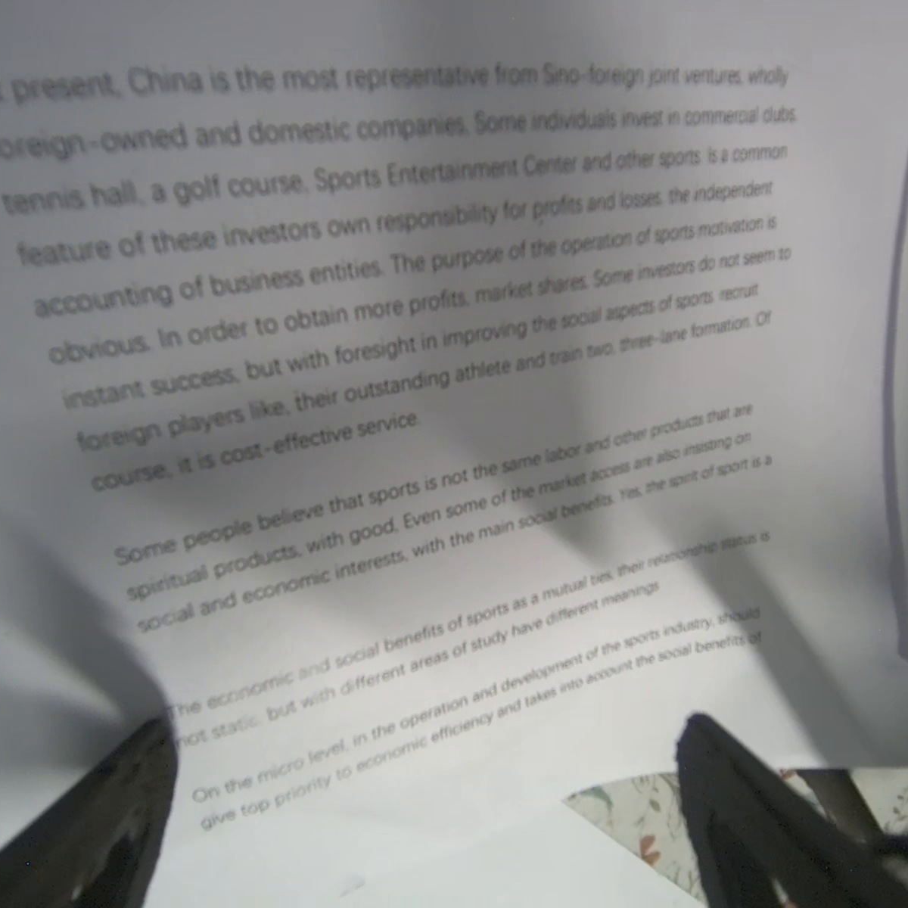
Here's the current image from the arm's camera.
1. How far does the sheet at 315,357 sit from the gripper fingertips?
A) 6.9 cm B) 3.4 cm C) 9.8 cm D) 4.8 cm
A)
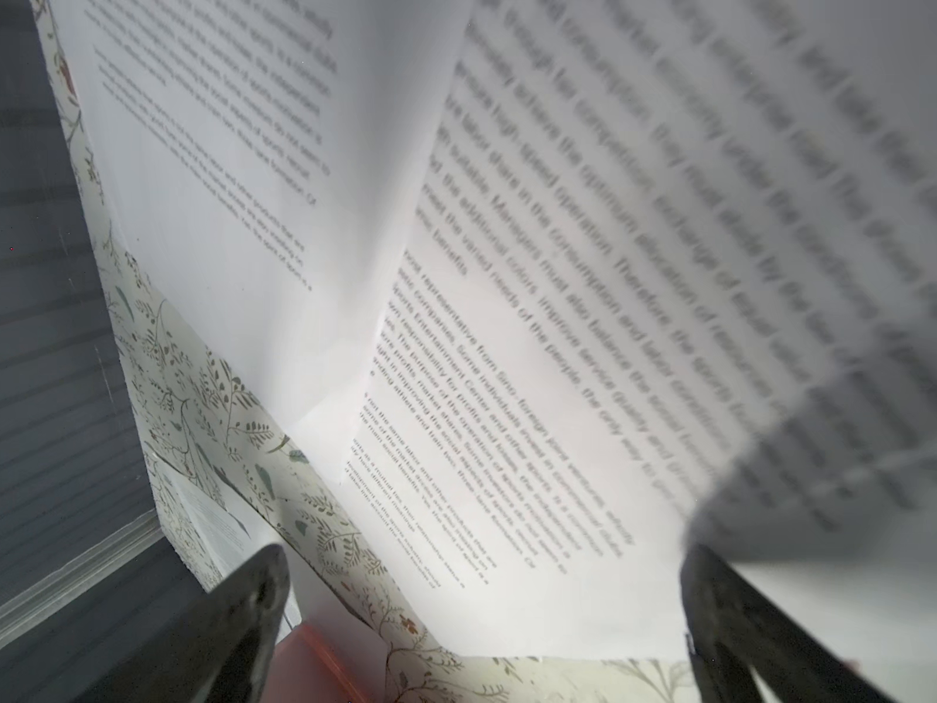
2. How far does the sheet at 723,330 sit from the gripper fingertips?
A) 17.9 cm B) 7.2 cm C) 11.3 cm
B)
